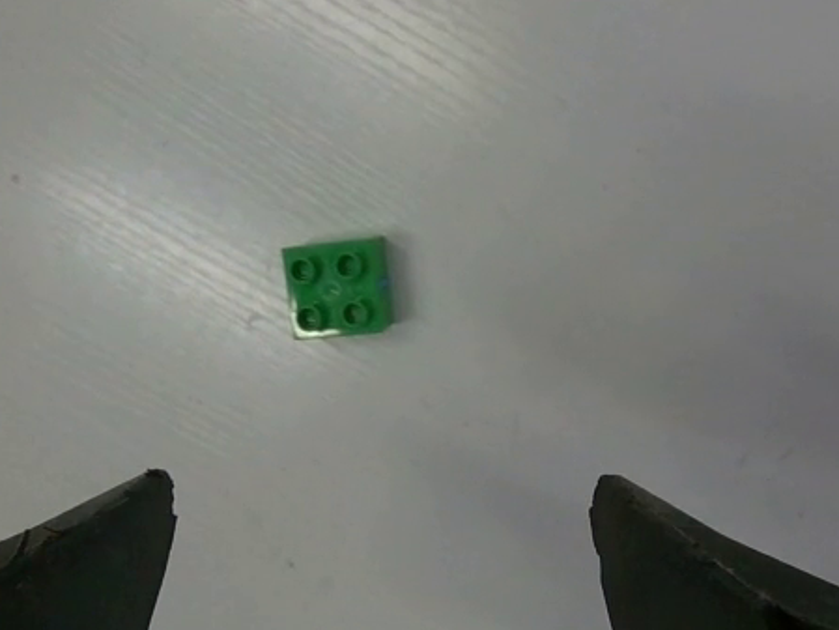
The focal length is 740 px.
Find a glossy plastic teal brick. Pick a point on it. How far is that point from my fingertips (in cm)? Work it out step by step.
Where the fingertips would meet: at (378, 493), depth ≈ 14.9 cm
Glossy plastic teal brick: at (339, 283), depth ≈ 24.4 cm
Ahead = object depth − fingertip depth = 24.4 − 14.9 = 9.5 cm
Right of the fingertips ≈ -1.7 cm
Down from the fingertips ≈ -5.8 cm
Straight-line distance = √(ahead² + right² + down²) = √(9.5² + (-1.7)² + (-5.8)²) = 11.3 cm
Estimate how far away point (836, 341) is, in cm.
23.6
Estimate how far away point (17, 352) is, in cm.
30.0
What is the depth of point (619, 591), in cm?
13.0
